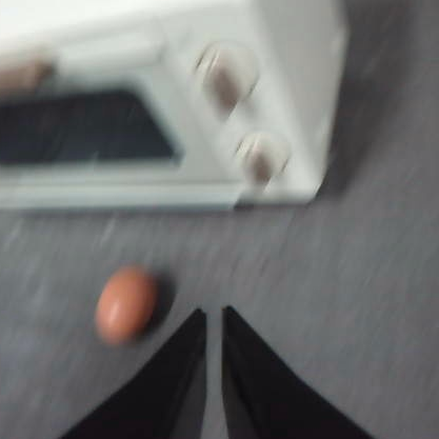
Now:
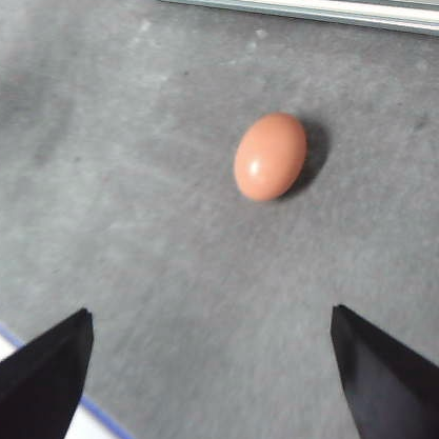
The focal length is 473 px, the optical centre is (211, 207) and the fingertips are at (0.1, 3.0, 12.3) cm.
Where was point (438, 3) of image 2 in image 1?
[226, 182]
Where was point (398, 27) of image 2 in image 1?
[206, 204]
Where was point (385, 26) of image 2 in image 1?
[198, 205]
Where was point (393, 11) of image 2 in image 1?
[199, 192]
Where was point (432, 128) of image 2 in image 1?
[242, 266]
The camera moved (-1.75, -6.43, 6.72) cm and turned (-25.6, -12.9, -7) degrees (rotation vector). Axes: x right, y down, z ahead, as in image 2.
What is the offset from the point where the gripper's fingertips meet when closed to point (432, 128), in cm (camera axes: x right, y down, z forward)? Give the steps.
Same point in image 1: (242, 266)
Lens distortion: small
With the camera's turn undone = (242, 266) rotated by (25.6, 12.9, 7) degrees = (364, 57)
Parallax in y = 57 - 128 = -71 px
Pixels from centre = 57 - 207 = -150 px
Depth = (focal length * move down - pixels from centre * move ahead) / parallax = (473 * (-6.43) - (-150) * 6.72) / (-71) = (-3041.39 - (-1008)) / (-71) = -2033.39 / (-71) = 28.6 cm
Right of the camera: about 13.2 cm
Down from the camera: about -4.7 cm
Offset = (right, down, depth) - fingertips = (13.2, -4.7, 28.6) - (0.1, 3.0, 12.3) = (13.1, -7.7, 16.3) cm
Between the fingers? no
